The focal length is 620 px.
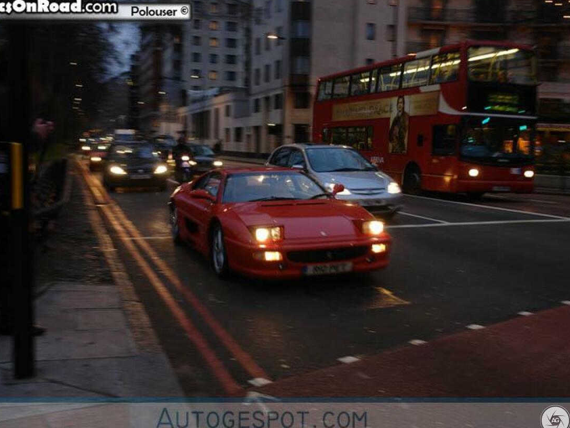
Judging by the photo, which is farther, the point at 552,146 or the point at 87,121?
the point at 87,121

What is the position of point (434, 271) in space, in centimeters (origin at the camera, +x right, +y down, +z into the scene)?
(193, 74, 799)

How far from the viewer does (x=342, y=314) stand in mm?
6023

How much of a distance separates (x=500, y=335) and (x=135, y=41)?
1259 cm

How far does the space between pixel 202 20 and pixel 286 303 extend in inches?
348

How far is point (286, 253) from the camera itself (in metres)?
6.66

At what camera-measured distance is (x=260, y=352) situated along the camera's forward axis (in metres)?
4.91

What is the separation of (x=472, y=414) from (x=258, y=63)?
5872 centimetres

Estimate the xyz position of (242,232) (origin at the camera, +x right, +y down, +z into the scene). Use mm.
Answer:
(-479, 204, 6884)

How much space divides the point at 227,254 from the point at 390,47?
160ft

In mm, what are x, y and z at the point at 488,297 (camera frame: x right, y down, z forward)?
(2196, 898, 6662)

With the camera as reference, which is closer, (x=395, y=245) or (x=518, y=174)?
(x=395, y=245)

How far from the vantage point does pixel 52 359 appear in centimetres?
446

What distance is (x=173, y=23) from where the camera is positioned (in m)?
4.02

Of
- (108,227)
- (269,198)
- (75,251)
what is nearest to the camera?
(269,198)

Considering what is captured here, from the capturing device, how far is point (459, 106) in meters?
17.6

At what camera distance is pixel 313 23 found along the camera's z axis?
169 ft

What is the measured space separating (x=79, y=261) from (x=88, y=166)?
110 feet

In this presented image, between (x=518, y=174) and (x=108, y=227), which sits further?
(x=518, y=174)

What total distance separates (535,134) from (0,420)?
17.7 meters

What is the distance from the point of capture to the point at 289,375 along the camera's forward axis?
444cm

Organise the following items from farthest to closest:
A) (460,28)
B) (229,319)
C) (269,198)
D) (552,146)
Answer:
(460,28) → (552,146) → (269,198) → (229,319)

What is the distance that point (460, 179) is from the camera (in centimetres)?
1773
